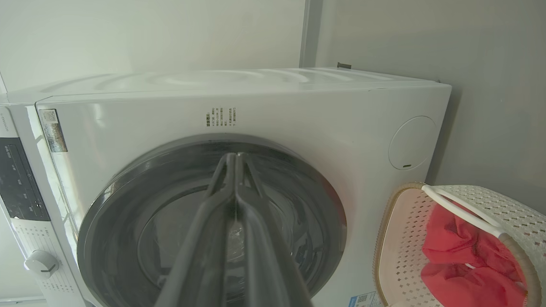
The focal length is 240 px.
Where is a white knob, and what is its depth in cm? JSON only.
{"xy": [40, 263], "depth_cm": 46.1}
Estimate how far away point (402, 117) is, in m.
0.423
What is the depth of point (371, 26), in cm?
67.3
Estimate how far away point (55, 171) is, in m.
0.387
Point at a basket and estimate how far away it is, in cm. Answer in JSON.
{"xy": [418, 201], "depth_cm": 41.2}
